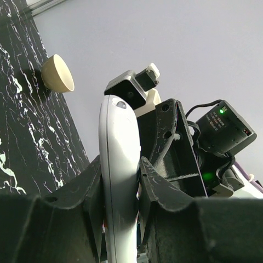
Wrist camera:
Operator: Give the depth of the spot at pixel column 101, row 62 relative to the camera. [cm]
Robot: ~78.3 cm
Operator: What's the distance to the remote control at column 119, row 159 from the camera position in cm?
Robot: ~9.9 cm
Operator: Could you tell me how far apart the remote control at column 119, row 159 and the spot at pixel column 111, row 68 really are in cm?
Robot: ~72.8 cm
